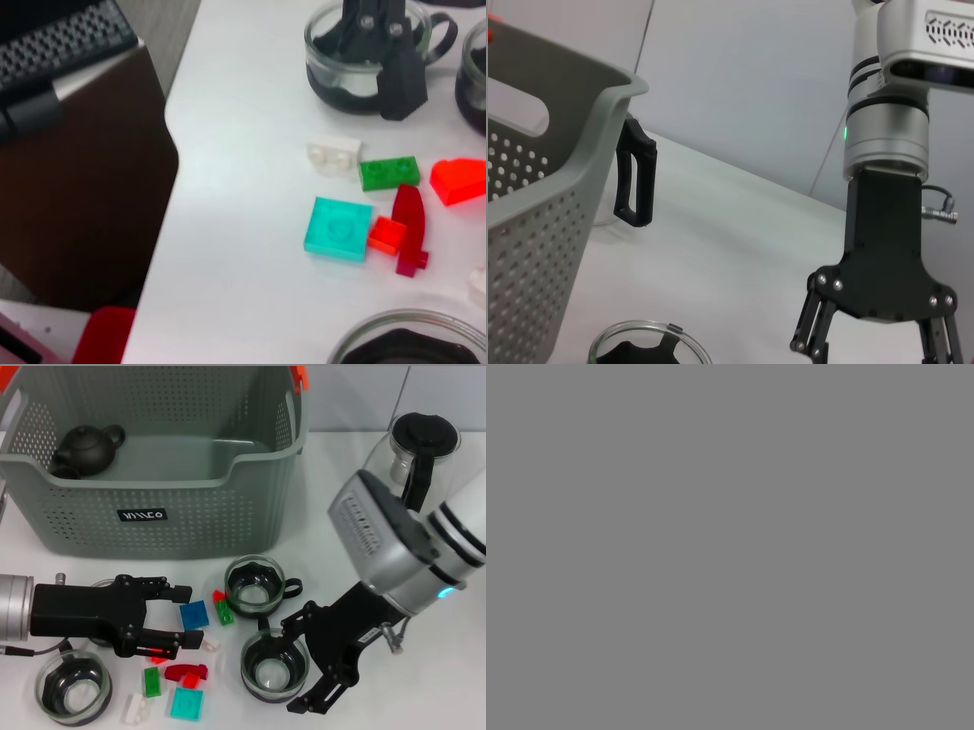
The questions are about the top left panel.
Operator: How long would a straight line from the teacup at pixel (351, 82) to the teal block at pixel (338, 228) be (cm)? Roughly is fine. Answer in a sentence.
Robot: The segment joining the teacup at pixel (351, 82) and the teal block at pixel (338, 228) has a length of 9 centimeters.
Operator: Could you tell me the width of the teal block at pixel (338, 228) (cm)? Roughly is fine. Answer in a sentence.
Robot: The true width of the teal block at pixel (338, 228) is 3 centimeters.
Operator: Which is farther out, the teal block at pixel (338, 228) or the keyboard at pixel (48, 42)? Answer in a sentence.
Robot: In this photo, of the teal block at pixel (338, 228) and the keyboard at pixel (48, 42), the more distant one is the keyboard.
